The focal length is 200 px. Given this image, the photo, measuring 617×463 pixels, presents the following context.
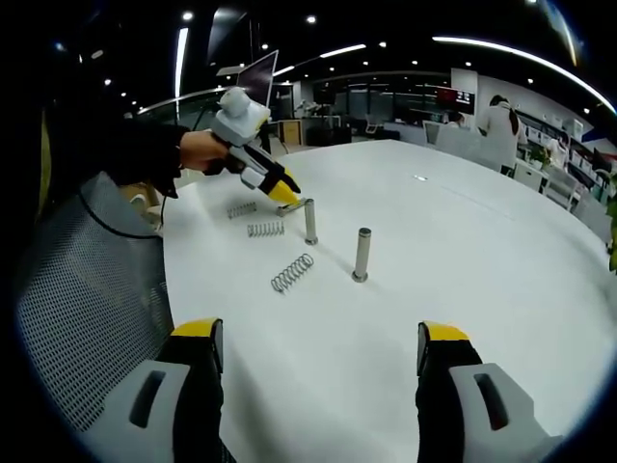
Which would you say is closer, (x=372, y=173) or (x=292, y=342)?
(x=292, y=342)

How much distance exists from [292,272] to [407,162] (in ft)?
1.975

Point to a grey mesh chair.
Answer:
(87, 318)

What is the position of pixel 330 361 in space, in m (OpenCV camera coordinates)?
(0.011, 0.098, 0.137)

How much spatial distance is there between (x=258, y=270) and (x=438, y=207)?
0.335 m

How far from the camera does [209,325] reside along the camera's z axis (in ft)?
0.307

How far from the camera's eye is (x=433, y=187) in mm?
430

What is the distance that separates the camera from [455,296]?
0.571 ft

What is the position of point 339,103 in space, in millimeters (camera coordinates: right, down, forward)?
(652, -3613, 4765)

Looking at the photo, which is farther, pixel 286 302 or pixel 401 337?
pixel 286 302

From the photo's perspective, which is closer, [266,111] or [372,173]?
[266,111]

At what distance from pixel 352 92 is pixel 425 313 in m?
5.857

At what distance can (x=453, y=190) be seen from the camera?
0.418 m

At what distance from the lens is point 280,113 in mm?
4981

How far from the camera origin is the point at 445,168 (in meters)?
0.598

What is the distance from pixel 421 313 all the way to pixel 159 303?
0.977 feet

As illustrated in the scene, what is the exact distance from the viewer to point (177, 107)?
149.39 inches

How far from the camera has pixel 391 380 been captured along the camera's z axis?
0.117 metres
